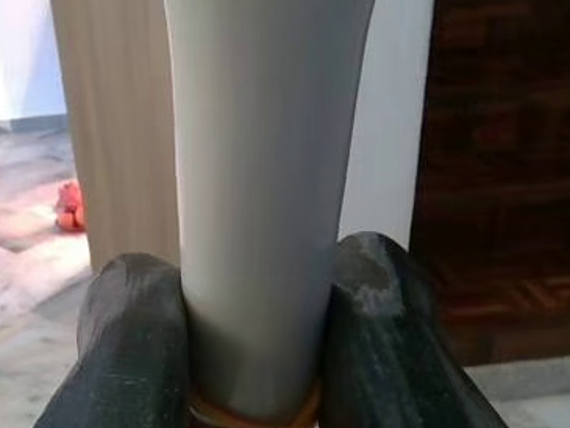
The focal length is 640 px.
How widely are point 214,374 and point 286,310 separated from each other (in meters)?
0.01

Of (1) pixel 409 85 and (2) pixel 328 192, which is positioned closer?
(2) pixel 328 192

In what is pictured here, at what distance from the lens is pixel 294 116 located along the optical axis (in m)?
0.07

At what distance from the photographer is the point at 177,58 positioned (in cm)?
6.9

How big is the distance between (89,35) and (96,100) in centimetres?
12.7

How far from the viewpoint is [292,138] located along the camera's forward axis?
0.07 m

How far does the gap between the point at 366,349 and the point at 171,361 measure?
0.02 metres

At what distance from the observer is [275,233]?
7.4cm

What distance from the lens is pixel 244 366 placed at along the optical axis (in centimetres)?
8.3

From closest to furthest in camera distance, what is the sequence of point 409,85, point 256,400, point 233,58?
point 233,58 < point 256,400 < point 409,85

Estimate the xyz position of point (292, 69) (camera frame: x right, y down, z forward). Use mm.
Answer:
(1, -14, 66)

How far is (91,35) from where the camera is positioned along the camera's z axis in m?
1.22

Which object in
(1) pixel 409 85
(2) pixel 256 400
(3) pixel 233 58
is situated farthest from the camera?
(1) pixel 409 85

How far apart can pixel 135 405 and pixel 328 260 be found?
0.03 metres

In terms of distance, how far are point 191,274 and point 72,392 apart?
0.02 meters

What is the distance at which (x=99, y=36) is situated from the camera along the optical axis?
4.005 ft

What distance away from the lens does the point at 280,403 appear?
0.09 metres

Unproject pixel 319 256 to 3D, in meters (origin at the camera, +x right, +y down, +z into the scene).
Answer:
(0.004, 0.005, 0.079)

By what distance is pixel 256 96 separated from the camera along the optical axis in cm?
6.6

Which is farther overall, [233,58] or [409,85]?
[409,85]

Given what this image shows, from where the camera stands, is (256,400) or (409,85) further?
(409,85)

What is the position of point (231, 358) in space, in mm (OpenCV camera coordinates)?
(-7, 19, 82)
